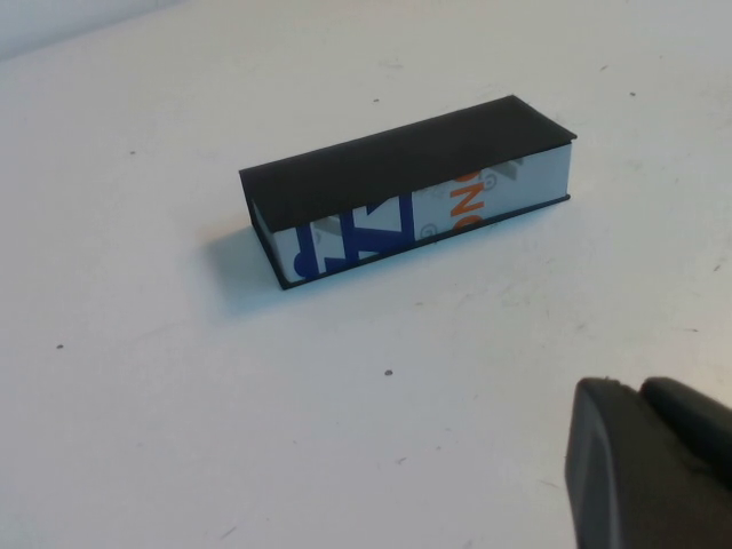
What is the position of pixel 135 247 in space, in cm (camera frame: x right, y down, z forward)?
(-12.8, -2.1, 39.3)

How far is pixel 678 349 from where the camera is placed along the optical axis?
11.00 inches

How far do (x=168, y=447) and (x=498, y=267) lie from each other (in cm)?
17.0

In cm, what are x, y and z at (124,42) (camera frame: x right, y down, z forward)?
(-21.9, -22.2, 64.2)

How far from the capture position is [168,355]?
32.4 centimetres

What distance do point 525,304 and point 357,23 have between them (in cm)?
37.6

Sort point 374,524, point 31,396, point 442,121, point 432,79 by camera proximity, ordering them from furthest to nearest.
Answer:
point 432,79
point 442,121
point 31,396
point 374,524

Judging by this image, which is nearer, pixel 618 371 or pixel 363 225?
pixel 618 371

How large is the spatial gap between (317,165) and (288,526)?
0.630ft

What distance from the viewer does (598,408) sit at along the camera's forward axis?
99 mm

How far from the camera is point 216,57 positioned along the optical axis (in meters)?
0.58

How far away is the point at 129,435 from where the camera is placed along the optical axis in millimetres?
292

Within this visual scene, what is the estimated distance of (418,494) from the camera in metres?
0.25

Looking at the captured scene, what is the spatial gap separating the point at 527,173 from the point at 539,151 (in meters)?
0.01

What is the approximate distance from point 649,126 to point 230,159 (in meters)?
0.26

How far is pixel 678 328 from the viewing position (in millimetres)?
287

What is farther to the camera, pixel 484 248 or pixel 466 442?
pixel 484 248

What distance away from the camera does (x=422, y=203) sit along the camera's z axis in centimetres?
34.8

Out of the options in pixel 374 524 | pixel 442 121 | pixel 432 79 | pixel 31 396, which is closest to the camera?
pixel 374 524

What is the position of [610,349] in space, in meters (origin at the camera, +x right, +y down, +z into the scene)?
(0.102, 0.027, 0.285)

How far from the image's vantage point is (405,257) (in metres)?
0.35

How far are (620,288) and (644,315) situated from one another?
0.060ft

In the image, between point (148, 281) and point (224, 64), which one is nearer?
point (148, 281)
